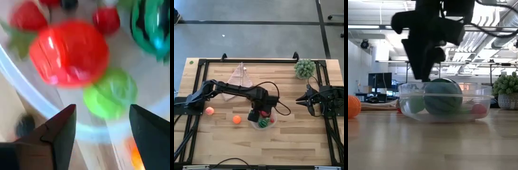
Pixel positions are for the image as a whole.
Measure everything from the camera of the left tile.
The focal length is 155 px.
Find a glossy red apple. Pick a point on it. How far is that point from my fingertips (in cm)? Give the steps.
Where the fingertips would meet: pixel (106, 113), depth ≈ 11.0 cm
Glossy red apple: pixel (69, 54), depth ≈ 10.7 cm
Forward = object depth - fingertip depth = 10.7 - 11.0 = -0.3 cm
Right of the fingertips ≈ -2.6 cm
Down from the fingertips ≈ -4.1 cm
Distance = √(forward² + right² + down²) = √((-0.3)² + (-2.6)² + (-4.1)²) = 4.9 cm
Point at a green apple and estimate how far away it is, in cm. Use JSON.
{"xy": [111, 92], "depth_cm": 14.0}
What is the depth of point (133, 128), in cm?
9.8
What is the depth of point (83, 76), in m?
0.116
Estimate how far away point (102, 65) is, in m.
0.123
